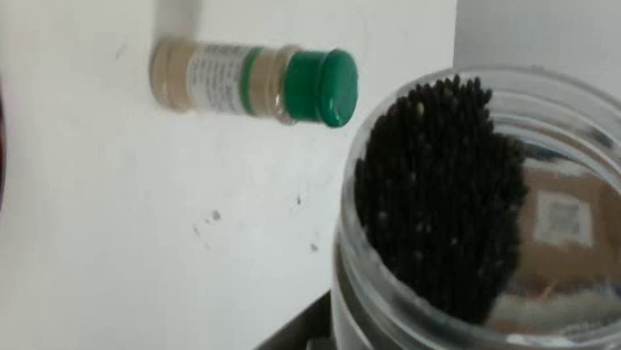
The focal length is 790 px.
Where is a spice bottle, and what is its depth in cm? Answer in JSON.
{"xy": [290, 83], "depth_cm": 37.0}
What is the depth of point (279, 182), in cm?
53.3
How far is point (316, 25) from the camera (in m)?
0.540
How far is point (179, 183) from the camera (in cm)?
44.1
